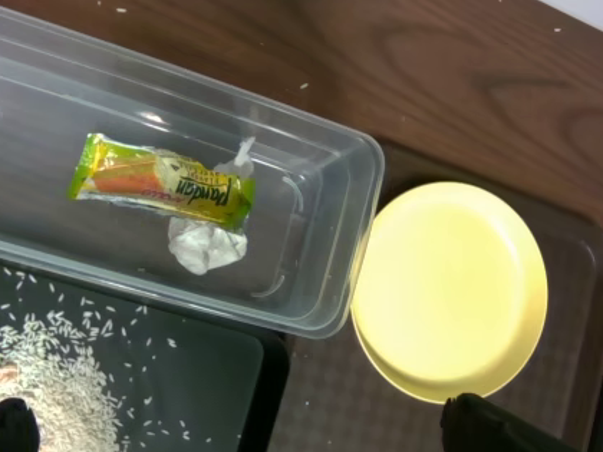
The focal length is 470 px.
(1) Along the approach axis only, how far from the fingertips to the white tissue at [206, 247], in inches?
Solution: 9.4 inches
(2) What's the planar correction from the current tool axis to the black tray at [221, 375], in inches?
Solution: left 0.4 inches; down 7.1 inches
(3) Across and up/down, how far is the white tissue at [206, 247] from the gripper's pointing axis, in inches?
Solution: left 0.8 inches; down 2.9 inches
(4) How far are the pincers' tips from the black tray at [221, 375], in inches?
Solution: 11.4 inches
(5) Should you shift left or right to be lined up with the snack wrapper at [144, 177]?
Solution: left
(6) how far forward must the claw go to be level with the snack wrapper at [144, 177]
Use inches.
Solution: 10.2 inches
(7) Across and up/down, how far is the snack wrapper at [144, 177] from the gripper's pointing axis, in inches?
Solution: left 2.6 inches; down 1.0 inches
